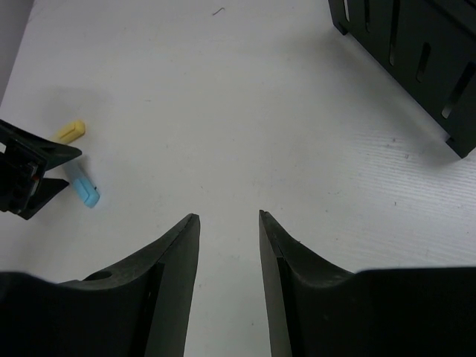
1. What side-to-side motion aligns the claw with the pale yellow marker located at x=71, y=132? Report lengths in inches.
left by 10.0 in
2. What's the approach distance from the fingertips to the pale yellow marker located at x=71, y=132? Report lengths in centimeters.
26.8 cm
